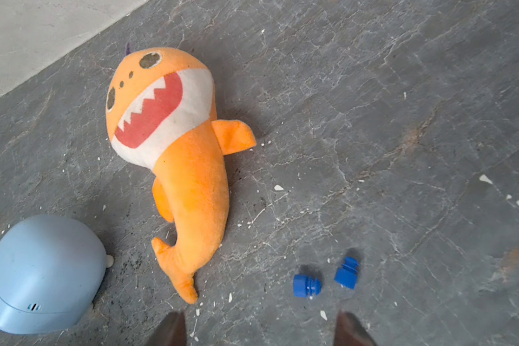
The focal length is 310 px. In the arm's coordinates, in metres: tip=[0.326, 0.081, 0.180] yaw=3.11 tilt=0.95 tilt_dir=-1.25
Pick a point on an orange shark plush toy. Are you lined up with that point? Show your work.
Orange shark plush toy: at (169, 134)
Spot straight below the gripper: (360, 306)
Error right in the image ≈ -0.134 m
Error up in the image ≈ 0.125 m
Image right, in the arm's axes = (cos(yaw), sin(yaw)) = (cos(3.11), sin(3.11)) = (-1.000, 0.032)
Image up, in the arm's axes = (-sin(yaw), cos(yaw)) = (-0.032, -1.000)
Move = error right × image right + error up × image up = -0.134 × (-1.000, 0.032) + 0.125 × (-0.032, -1.000) = (0.130, -0.129) m
Goal = tip + move = (0.326, 0.081) + (0.130, -0.129) = (0.456, -0.048) m
Distance to move = √(0.130² + (-0.129)²) = 0.183 m
Lined up (within 0.02 m)? 0.183 ≥ 0.02, so no
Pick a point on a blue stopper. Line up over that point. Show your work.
Blue stopper: at (345, 276)
Spot straight below the gripper: (360, 306)
Error right in the image ≈ -0.007 m
Error up in the image ≈ 0.020 m
Image right, in the arm's axes = (cos(yaw), sin(yaw)) = (cos(3.11), sin(3.11)) = (-1.000, 0.032)
Image up, in the arm's axes = (-sin(yaw), cos(yaw)) = (-0.032, -1.000)
Move = error right × image right + error up × image up = -0.007 × (-1.000, 0.032) + 0.020 × (-0.032, -1.000) = (0.006, -0.020) m
Goal = tip + move = (0.326, 0.081) + (0.006, -0.020) = (0.332, 0.061) m
Distance to move = √(0.006² + (-0.020)²) = 0.021 m
Lined up already (within 0.02 m)? 0.021 ≥ 0.02, so no
